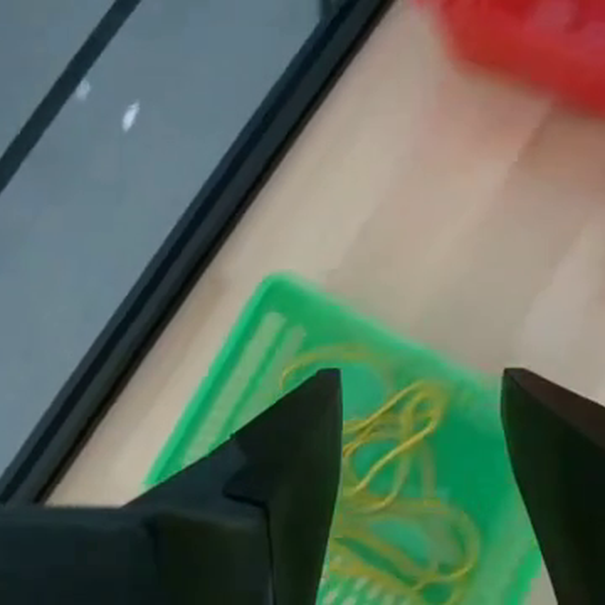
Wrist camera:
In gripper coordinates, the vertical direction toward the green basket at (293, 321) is down.
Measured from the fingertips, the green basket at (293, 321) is 6.3 inches away.
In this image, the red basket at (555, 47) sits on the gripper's right.
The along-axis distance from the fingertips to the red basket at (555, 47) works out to 6.7 inches.
